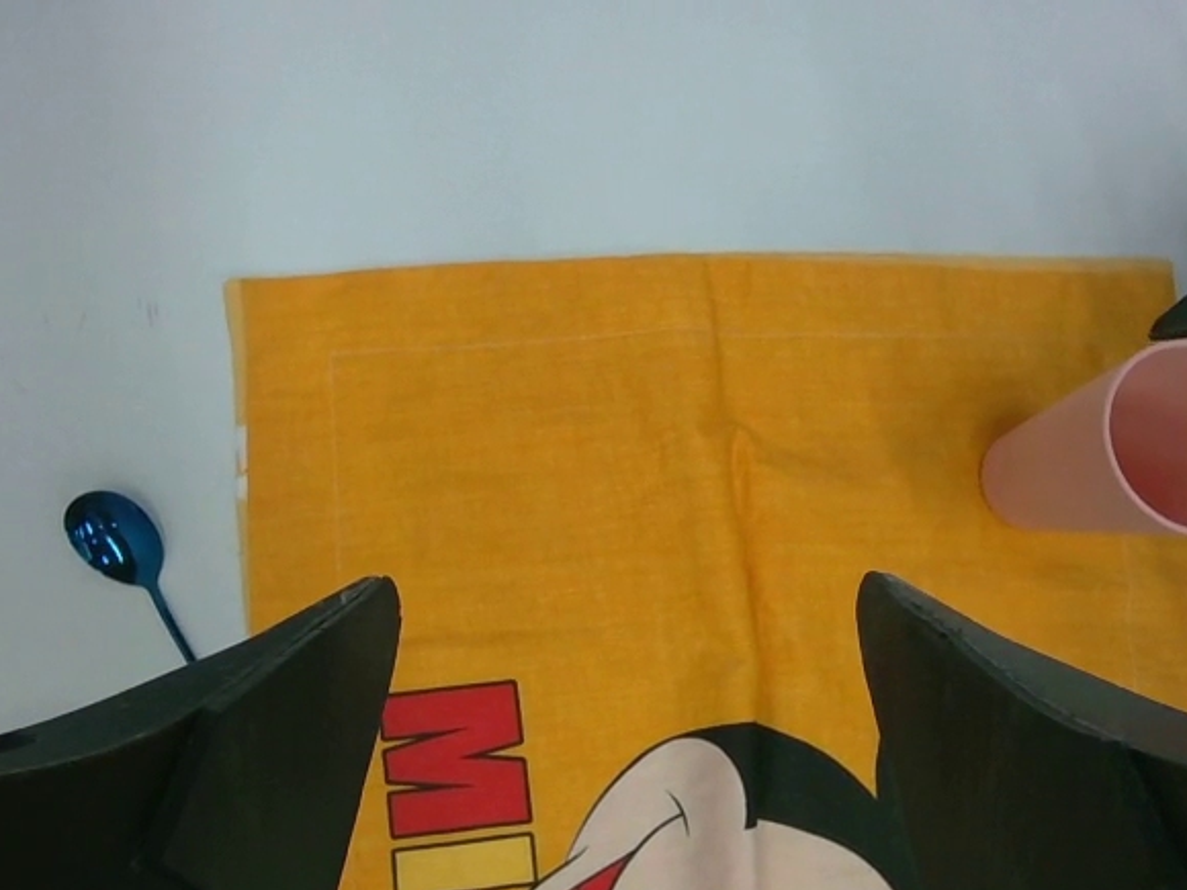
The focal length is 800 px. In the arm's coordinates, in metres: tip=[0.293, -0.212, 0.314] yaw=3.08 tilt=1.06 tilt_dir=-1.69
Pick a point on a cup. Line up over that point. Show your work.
Cup: at (1132, 440)
Going straight down, the gripper lands at: (580, 625)
Error right in the picture ≈ 0.294 m
Error up in the picture ≈ 0.095 m
Picture right, in the arm's axes = (cos(yaw), sin(yaw)) = (cos(3.08), sin(3.08)) = (-0.998, 0.062)
Picture up, in the arm's axes = (-sin(yaw), cos(yaw)) = (-0.062, -0.998)
Move = error right × picture right + error up × picture up = 0.294 × (-0.998, 0.062) + 0.095 × (-0.062, -0.998) = (-0.299, -0.077) m
Target = tip + move = (0.293, -0.212) + (-0.299, -0.077) = (-0.006, -0.289) m
Distance to move = √((-0.299)² + (-0.077)²) = 0.309 m
Lined up to begin with (within 0.02 m)? 0.309 ≥ 0.02, so no
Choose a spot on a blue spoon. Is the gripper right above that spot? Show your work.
Blue spoon: at (115, 539)
Going straight down, the gripper lands at: (580, 625)
Error right in the picture ≈ -0.242 m
Error up in the picture ≈ 0.044 m
Picture right, in the arm's axes = (cos(yaw), sin(yaw)) = (cos(3.08), sin(3.08)) = (-0.998, 0.062)
Picture up, in the arm's axes = (-sin(yaw), cos(yaw)) = (-0.062, -0.998)
Move = error right × picture right + error up × picture up = -0.242 × (-0.998, 0.062) + 0.044 × (-0.062, -0.998) = (0.239, -0.059) m
Target = tip + move = (0.293, -0.212) + (0.239, -0.059) = (0.532, -0.271) m
Distance to move = √(0.239² + (-0.059)²) = 0.246 m
Lined up (within 0.02 m)? 0.246 ≥ 0.02, so no
